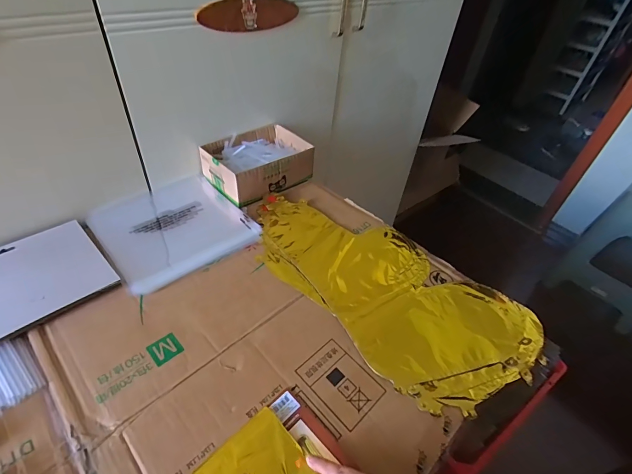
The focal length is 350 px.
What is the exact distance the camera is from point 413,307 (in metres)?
0.50

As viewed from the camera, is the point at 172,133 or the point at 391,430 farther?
the point at 172,133

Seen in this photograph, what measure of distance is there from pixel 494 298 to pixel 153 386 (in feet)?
1.57

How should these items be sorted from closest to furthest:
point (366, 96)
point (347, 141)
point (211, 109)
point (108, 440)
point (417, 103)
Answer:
point (108, 440) < point (211, 109) < point (417, 103) < point (366, 96) < point (347, 141)

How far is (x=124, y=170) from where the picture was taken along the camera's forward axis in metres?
0.67

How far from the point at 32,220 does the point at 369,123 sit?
1.22 m

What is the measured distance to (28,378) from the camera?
38.0 centimetres

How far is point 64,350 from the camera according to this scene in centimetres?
41.0

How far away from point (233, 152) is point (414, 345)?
47.8 cm

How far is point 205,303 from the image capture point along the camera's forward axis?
472mm

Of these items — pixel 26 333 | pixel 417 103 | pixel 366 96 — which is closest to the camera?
pixel 26 333

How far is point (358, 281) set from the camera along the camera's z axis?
52.5cm

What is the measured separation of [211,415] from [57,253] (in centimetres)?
33.5

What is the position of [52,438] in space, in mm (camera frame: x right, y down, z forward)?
(-260, 199, 342)

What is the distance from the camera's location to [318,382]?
40.8 cm

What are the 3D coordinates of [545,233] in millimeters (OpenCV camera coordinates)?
(1397, -21, 2109)

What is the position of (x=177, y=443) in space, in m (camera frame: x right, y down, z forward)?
(-0.138, 0.207, 0.347)

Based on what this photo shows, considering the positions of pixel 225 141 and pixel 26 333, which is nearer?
pixel 26 333

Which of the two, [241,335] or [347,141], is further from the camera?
[347,141]

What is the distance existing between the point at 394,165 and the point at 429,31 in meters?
0.48

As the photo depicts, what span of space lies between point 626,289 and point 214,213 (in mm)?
2127

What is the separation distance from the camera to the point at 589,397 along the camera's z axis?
1594 mm

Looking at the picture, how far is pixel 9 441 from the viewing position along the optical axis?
1.108ft
